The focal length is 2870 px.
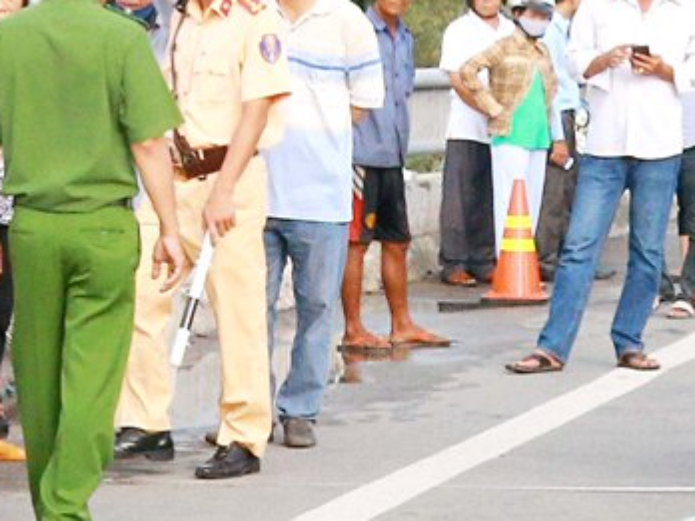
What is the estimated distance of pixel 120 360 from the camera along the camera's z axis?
339 inches

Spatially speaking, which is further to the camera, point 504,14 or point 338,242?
point 504,14

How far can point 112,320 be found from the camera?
8602 millimetres

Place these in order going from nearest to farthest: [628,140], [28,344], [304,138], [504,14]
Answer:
1. [28,344]
2. [304,138]
3. [628,140]
4. [504,14]

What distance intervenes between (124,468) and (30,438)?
1736mm

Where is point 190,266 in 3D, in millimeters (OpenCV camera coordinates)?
(-512, 20, 9384)

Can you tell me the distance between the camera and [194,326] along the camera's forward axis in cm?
1270

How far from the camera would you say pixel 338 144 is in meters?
10.7

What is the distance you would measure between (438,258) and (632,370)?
496cm

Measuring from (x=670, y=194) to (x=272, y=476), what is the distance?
3.28 m

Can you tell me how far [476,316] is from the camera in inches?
617

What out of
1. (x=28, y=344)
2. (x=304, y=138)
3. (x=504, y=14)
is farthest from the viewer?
(x=504, y=14)

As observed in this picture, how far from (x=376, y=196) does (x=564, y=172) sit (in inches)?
169

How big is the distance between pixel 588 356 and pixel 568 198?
171 inches

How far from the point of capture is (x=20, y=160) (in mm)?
8592

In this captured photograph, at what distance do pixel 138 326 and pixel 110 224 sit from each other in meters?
2.09

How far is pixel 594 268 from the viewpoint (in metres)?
12.6

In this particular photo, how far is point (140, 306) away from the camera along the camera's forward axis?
10.7 meters

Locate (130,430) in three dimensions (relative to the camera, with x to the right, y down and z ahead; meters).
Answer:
(-0.80, 0.62, 10.57)

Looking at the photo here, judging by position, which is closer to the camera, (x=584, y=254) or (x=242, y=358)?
(x=242, y=358)

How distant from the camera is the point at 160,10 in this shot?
1173 cm

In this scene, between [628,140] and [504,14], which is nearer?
[628,140]

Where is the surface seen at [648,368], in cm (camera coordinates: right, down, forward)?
(137, 49, 1307)
